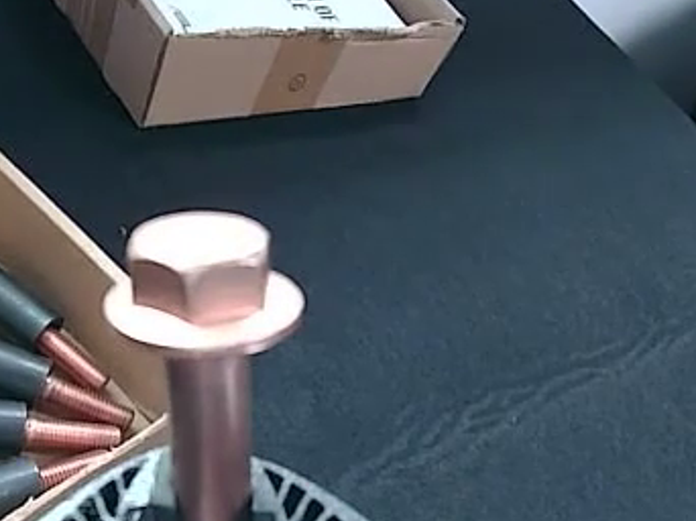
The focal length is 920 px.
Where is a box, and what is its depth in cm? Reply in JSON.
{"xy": [171, 78], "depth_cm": 40.5}
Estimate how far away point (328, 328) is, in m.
0.395
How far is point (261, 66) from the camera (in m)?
0.430
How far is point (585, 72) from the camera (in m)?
0.653
